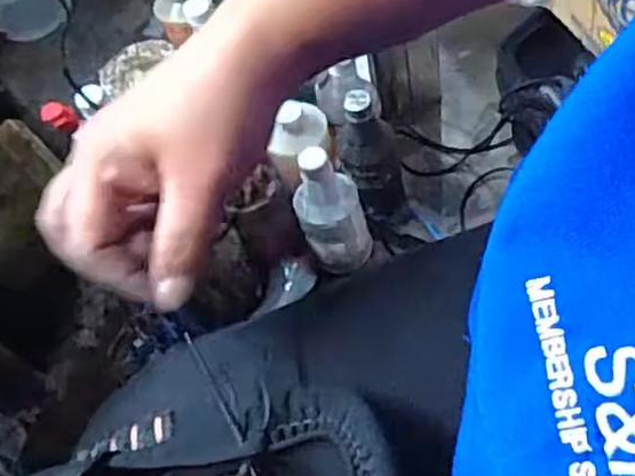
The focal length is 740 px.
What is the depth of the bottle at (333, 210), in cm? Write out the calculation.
Edges: (307, 147), (348, 273)
Real size: about 14.4 cm
Apparent size = sqrt((348 - 307)^2 + (273 - 147)^2) = 133 px
Distance from the camera = focal length * real size / apparent size = 740 * 14.4 / 133 = 80.1 cm
